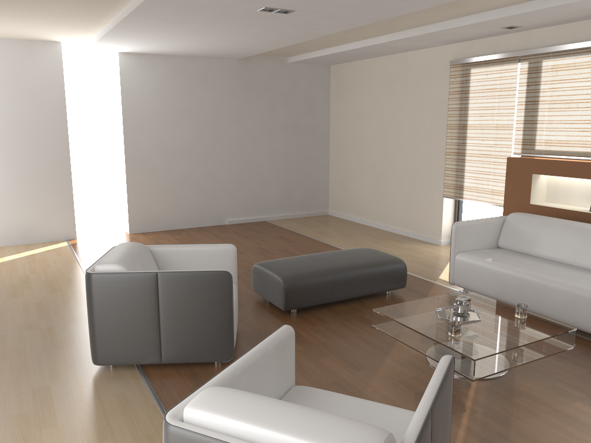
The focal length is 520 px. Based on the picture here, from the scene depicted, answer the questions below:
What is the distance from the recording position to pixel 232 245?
12.9 ft

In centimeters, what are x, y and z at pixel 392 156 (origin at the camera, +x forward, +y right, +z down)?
(747, 139, -94)

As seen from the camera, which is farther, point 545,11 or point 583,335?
point 545,11

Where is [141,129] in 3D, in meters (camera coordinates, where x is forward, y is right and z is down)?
(7.32, -2.17, -1.29)

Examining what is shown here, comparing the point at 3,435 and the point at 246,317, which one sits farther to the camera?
the point at 246,317

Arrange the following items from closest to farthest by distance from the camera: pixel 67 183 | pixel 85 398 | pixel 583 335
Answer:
pixel 85 398 → pixel 583 335 → pixel 67 183

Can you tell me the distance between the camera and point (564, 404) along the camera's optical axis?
116 inches

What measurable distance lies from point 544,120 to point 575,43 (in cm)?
77

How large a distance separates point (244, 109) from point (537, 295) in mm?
5292

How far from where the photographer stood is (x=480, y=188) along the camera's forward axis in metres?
6.11

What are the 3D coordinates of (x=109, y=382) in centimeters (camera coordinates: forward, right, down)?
(318, -114, 99)

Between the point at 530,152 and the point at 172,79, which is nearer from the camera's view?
the point at 530,152

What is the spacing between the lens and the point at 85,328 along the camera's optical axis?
4.02 m

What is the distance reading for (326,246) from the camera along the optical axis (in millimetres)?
6719

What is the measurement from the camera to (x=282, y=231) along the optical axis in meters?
7.67

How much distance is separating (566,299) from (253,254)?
3517 millimetres

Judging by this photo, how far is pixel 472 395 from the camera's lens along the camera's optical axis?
9.93ft

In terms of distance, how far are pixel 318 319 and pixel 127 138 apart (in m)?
4.40

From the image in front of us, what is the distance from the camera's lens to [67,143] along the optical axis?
6888mm

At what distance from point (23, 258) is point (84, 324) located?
258 cm

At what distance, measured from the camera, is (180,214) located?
25.6 feet

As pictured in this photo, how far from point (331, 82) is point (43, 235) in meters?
5.00

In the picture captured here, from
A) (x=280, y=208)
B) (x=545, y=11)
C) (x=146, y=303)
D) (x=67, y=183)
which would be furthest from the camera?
(x=280, y=208)
